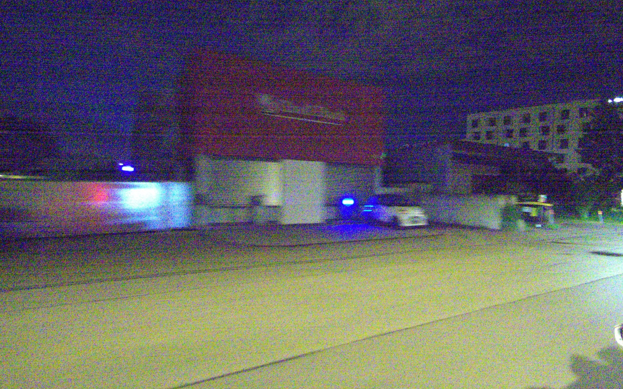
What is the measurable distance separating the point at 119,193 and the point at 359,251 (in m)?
9.38

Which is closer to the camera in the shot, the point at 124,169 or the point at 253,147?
the point at 253,147

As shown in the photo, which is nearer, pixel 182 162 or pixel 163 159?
pixel 182 162

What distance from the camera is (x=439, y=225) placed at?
15.9 m

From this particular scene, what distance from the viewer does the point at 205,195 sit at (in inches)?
550

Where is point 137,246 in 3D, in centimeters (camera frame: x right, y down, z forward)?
(-473, 136, 891)

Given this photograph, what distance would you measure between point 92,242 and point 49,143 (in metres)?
48.5

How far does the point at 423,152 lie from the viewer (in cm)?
2292

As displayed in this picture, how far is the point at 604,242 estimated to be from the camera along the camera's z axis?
11.4 m

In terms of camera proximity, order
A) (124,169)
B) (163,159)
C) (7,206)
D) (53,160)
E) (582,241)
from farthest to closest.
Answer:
1. (53,160)
2. (124,169)
3. (163,159)
4. (582,241)
5. (7,206)

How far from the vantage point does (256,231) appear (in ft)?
40.5

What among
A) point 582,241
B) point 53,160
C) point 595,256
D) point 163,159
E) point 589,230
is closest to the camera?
point 595,256

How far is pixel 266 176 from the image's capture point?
1529cm

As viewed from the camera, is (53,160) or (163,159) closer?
(163,159)

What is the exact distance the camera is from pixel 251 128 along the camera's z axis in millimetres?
14646

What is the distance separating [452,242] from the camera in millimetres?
10835

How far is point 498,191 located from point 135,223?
761 inches

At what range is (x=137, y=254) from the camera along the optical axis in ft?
25.3

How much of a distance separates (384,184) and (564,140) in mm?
64269

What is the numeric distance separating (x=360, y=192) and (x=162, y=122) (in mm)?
16063

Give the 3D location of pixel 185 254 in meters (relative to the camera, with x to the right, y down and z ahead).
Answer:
(-3.06, 1.40, 7.94)

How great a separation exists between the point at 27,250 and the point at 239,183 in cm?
778

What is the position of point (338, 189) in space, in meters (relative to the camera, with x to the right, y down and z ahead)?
(1.46, -0.29, 17.44)
